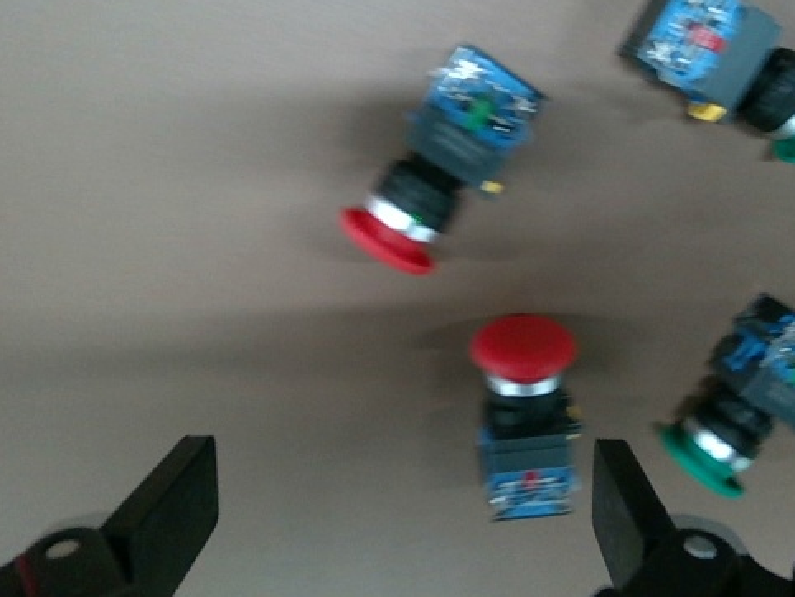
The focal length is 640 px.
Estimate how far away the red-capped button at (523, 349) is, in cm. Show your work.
Actual size ~ 4.0 cm
Endpoints: (470, 349), (574, 349)
Size in the image = 574 - 470 = 104 px
Depth = focal length * actual size / size in the image = 640 * 4.0 / 104 = 24.6 cm
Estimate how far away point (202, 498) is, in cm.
14.2
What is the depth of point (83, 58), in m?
0.23
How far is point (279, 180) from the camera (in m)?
0.24
